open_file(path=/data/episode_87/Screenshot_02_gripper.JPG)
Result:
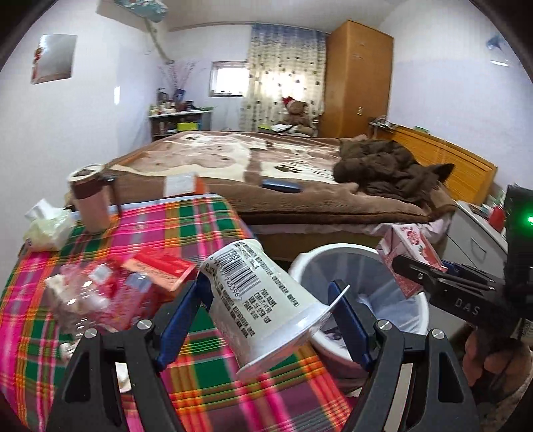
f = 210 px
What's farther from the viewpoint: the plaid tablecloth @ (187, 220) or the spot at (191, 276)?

The plaid tablecloth @ (187, 220).

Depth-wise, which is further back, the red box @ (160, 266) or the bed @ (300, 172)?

The bed.

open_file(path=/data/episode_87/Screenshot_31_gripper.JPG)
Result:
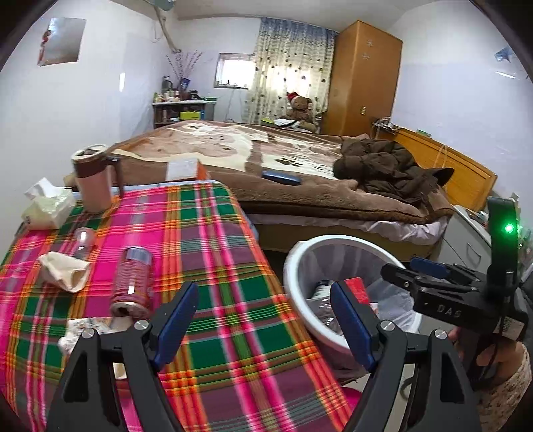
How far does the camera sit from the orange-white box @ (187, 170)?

Approx. 493 mm.

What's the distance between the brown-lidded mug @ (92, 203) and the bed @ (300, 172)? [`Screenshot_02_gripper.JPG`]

Approx. 841 mm.

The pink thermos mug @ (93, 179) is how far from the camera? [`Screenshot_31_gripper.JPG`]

Approx. 288 mm.

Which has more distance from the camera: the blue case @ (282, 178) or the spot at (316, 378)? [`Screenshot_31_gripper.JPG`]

The blue case @ (282, 178).

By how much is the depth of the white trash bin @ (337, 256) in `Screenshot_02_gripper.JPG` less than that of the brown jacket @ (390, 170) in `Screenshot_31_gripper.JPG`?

405 mm.

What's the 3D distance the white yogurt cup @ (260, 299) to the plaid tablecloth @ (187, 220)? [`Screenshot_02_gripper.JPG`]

Approx. 354 mm.

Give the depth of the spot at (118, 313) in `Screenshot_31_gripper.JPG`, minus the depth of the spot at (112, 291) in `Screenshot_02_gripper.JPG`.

-26 mm.

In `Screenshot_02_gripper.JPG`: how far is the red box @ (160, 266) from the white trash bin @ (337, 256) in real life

Approx. 304 mm.

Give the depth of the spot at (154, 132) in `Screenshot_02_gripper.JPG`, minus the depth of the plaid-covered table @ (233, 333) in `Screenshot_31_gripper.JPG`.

1873 mm.

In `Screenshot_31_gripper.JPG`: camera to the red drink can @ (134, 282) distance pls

Approx. 181 mm.

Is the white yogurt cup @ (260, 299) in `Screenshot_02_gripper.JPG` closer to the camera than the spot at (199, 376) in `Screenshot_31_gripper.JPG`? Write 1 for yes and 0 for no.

1

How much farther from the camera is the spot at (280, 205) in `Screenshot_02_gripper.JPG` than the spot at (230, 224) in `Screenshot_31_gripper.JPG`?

257 mm.

